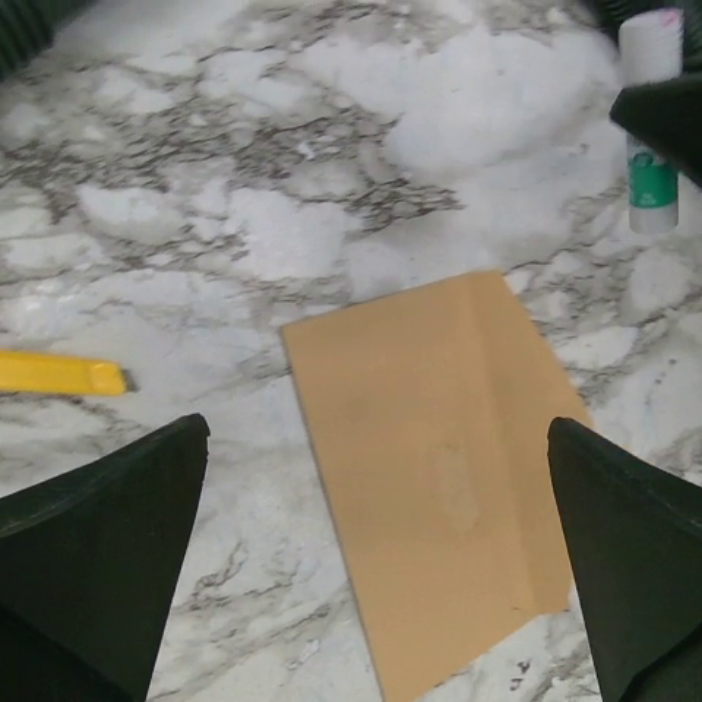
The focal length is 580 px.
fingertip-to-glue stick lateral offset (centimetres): 9.6 to the right
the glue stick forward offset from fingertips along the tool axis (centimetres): 13.5
